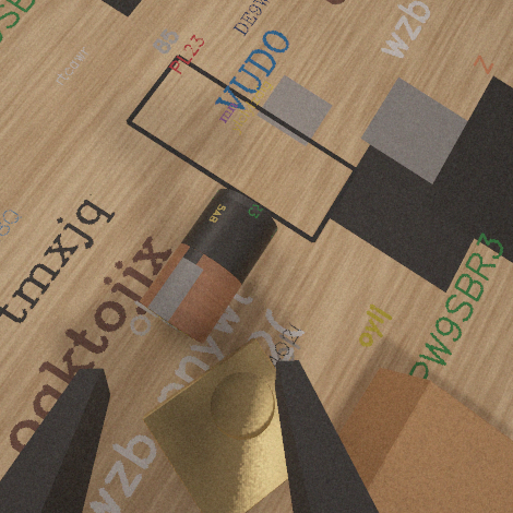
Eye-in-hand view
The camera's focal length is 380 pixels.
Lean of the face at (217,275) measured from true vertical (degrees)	70
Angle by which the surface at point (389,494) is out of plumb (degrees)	90
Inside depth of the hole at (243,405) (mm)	4
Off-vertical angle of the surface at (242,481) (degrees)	90
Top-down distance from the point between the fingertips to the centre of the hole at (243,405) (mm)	30
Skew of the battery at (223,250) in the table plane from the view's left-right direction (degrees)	57
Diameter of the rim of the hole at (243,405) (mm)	29
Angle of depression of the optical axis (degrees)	77
